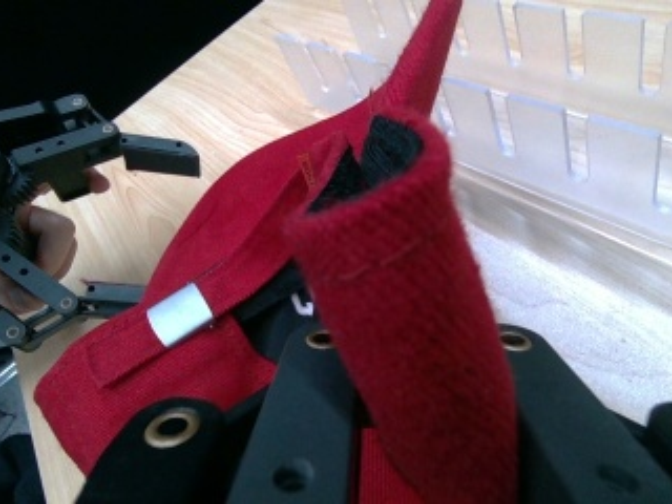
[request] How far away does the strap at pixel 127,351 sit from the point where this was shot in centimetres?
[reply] The strap at pixel 127,351 sits about 14.1 cm away.
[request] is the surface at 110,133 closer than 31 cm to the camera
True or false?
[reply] true
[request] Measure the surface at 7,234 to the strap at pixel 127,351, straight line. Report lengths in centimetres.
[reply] Close to 10.6 cm.
